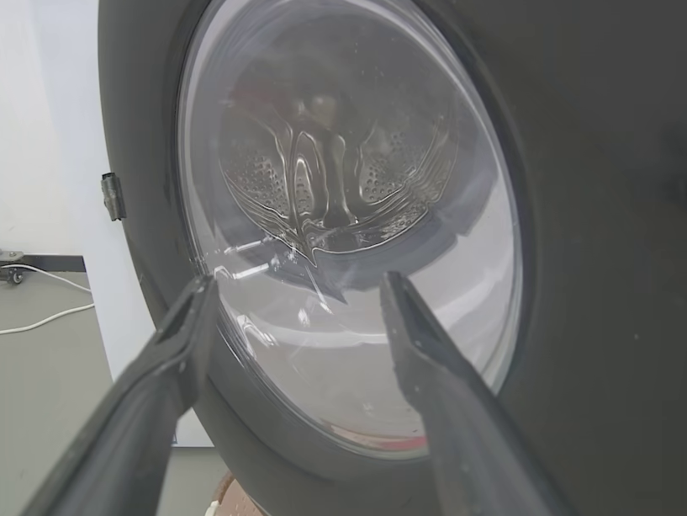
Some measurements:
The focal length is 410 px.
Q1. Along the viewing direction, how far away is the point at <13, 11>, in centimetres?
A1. 77.2

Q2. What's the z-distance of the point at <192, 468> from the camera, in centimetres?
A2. 61.2

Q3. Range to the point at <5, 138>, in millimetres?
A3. 898

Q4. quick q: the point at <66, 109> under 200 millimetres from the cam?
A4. no

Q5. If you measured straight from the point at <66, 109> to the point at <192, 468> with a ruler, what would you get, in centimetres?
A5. 52.9

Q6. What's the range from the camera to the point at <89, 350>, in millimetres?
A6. 828

